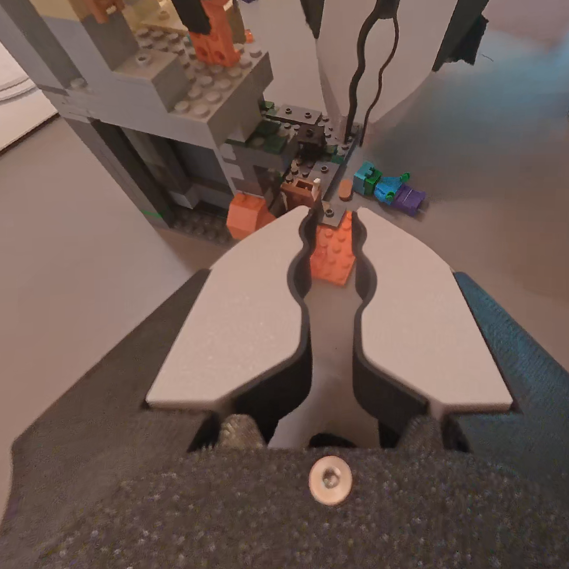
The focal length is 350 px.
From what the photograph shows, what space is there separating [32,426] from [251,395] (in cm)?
15.4

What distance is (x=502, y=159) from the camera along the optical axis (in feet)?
0.690

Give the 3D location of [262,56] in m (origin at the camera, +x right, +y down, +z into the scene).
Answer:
(-0.008, -0.095, 0.137)

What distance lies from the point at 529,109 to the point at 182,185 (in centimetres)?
25.5

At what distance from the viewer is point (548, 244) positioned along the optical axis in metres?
0.179

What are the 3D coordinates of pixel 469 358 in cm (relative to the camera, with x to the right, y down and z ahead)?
(3.8, 1.5, 6.9)

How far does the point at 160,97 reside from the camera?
0.122 meters

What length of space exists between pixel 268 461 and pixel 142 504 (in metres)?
0.016

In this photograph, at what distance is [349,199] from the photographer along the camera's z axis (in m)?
0.216

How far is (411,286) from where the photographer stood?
0.087m

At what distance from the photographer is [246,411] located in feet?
0.232

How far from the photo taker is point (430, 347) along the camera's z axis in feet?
0.237

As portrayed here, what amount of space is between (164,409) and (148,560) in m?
0.023

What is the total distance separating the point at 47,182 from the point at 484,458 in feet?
0.987

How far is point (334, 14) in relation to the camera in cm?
15.7

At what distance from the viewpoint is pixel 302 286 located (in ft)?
0.340

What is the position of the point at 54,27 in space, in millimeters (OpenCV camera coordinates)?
(-71, -81, 112)
